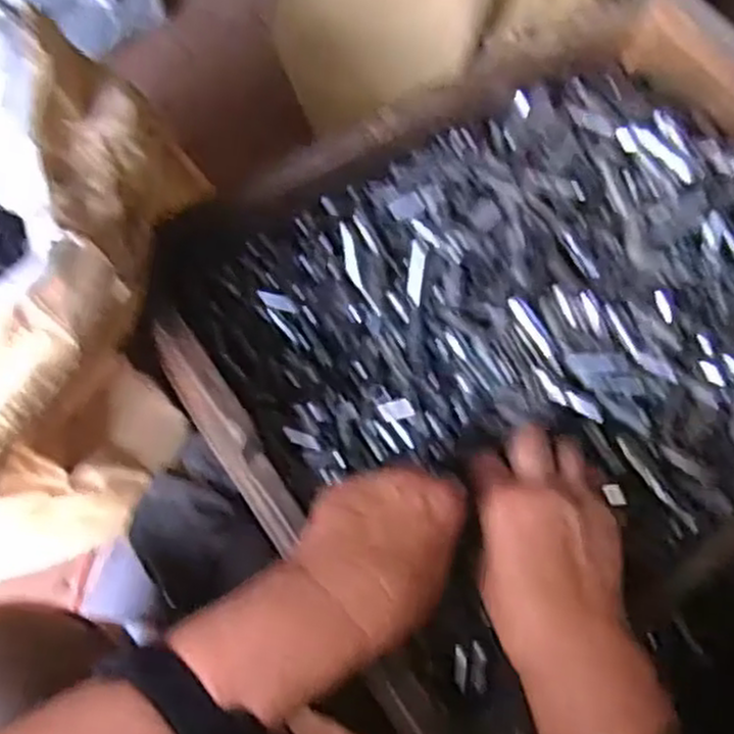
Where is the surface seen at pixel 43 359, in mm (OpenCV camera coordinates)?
(-155, -3, 355)

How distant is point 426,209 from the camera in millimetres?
552

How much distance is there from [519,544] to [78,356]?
0.24m

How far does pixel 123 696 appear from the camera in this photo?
316 millimetres

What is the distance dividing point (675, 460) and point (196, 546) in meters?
0.32

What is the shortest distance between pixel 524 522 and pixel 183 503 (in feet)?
0.72

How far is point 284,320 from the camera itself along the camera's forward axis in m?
0.52

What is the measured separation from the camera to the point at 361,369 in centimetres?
52.6

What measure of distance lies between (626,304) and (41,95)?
38.6 cm

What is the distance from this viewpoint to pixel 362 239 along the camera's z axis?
0.55 metres

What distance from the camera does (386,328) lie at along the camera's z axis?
0.54m

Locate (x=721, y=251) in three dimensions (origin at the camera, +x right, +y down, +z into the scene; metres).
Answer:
(0.235, -0.077, 0.555)

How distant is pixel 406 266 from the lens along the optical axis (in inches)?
21.50

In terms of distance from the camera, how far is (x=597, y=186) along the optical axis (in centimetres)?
54.0

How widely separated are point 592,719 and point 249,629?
6.70 inches

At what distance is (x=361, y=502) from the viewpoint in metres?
0.40

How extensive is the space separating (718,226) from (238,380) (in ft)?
1.12

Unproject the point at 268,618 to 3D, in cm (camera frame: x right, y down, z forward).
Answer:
(-4.5, 11.1, 33.9)
